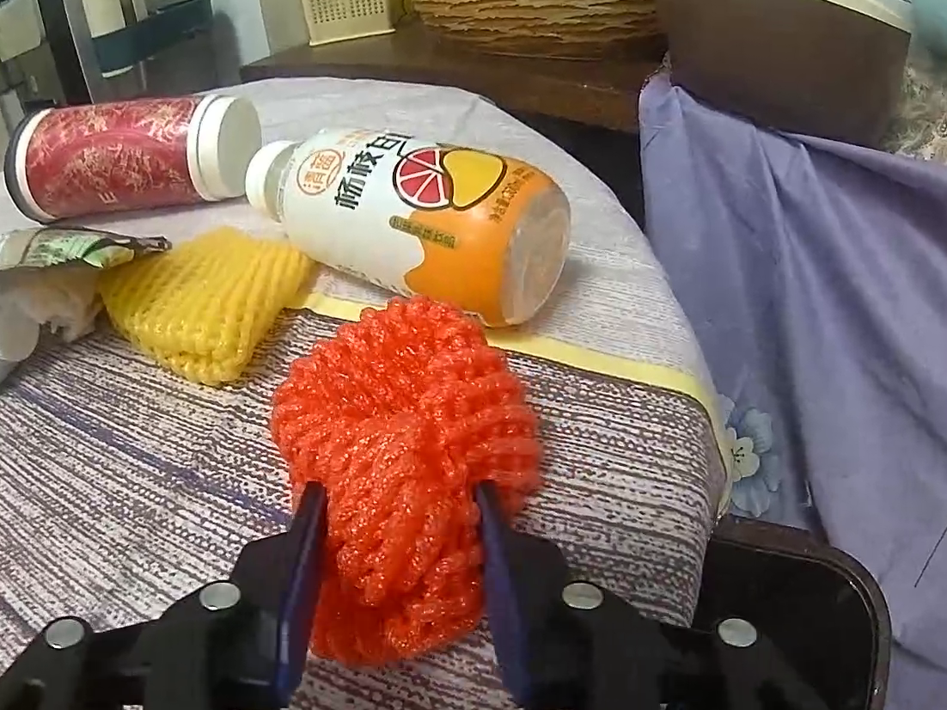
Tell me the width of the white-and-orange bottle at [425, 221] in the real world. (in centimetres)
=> 5.5 centimetres
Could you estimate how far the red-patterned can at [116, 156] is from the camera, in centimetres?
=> 26.0 centimetres
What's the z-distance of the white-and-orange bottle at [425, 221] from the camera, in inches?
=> 6.4 inches
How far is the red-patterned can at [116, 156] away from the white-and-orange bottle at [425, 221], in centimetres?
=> 21.3 centimetres
